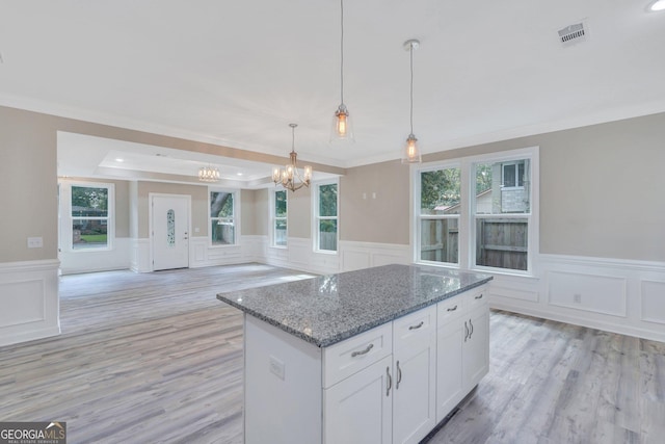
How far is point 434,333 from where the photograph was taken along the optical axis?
1.83m

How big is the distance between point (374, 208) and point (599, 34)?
4.34 meters

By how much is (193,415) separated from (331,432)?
1.38m

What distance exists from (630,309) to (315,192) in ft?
19.6

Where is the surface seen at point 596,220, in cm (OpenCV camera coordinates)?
(325, -1, 373)

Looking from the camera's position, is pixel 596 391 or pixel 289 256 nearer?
pixel 596 391

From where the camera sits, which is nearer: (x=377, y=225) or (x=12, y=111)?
(x=12, y=111)

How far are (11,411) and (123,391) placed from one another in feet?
2.14

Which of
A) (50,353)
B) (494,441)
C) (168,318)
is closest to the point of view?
(494,441)

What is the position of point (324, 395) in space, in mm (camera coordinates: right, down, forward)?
(-31, 695, 1219)

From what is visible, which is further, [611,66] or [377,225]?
[377,225]

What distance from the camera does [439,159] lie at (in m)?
5.18

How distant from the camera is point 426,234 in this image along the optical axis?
5.55 meters

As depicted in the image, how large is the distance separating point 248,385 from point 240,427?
1.97 feet

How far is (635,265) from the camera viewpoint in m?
3.49

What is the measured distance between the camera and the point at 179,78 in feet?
9.14

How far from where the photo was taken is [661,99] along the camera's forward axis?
3254mm

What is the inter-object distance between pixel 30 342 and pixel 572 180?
661 cm

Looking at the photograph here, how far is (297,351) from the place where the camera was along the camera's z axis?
132 centimetres

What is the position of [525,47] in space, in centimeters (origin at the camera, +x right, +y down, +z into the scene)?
(145, -131, 228)

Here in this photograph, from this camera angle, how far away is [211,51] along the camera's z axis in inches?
92.4

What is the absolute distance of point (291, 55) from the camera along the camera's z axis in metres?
2.40

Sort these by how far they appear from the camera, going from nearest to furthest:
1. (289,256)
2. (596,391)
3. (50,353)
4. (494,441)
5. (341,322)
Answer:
(341,322) < (494,441) < (596,391) < (50,353) < (289,256)
